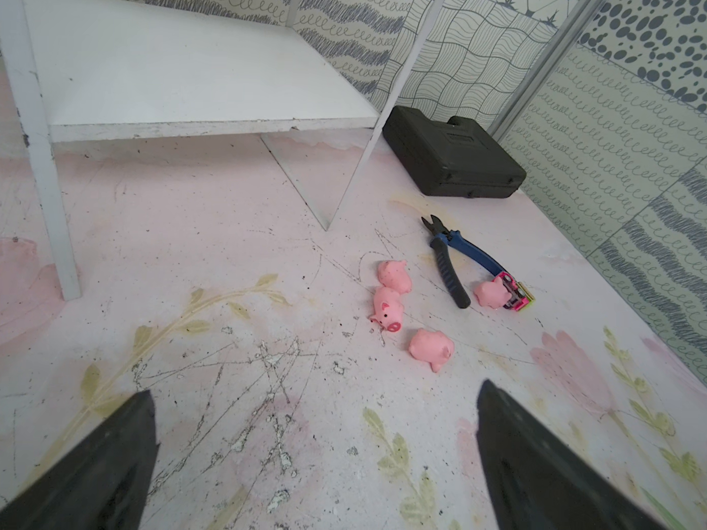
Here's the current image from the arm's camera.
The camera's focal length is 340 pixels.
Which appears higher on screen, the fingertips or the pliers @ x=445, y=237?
The pliers @ x=445, y=237
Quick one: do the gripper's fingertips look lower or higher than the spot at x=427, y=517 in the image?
Higher
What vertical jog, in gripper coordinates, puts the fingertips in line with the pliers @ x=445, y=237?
Down 16.2 centimeters
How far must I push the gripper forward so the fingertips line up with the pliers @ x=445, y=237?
37.2 centimeters
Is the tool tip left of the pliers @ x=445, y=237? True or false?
True
